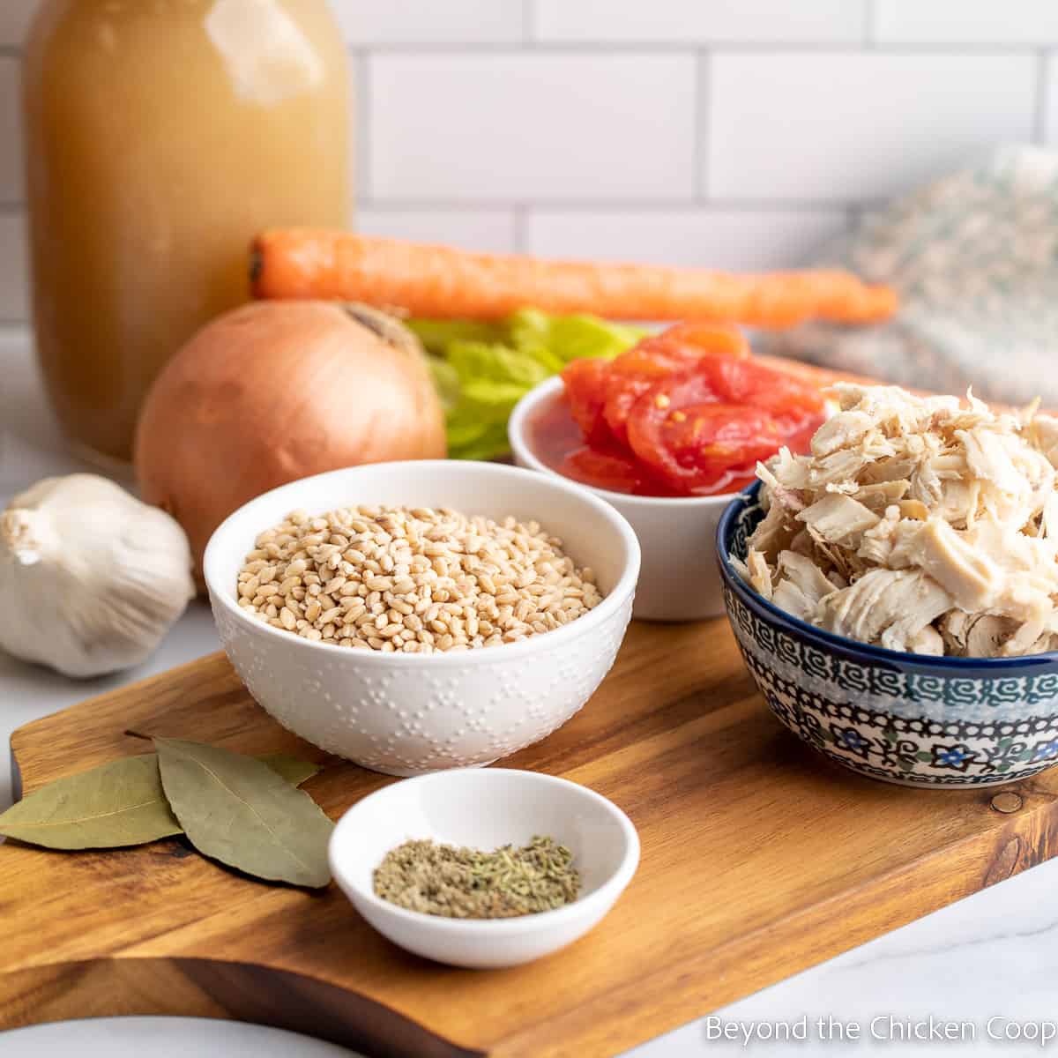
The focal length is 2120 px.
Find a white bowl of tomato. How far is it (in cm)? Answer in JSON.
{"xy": [666, 446], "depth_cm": 55.9}
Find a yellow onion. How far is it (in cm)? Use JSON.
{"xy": [281, 407], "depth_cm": 58.1}
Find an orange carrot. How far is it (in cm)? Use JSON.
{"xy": [543, 281], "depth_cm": 72.5}
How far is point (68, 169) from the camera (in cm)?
64.6
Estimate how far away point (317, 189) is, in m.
0.676
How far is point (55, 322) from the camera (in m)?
0.673
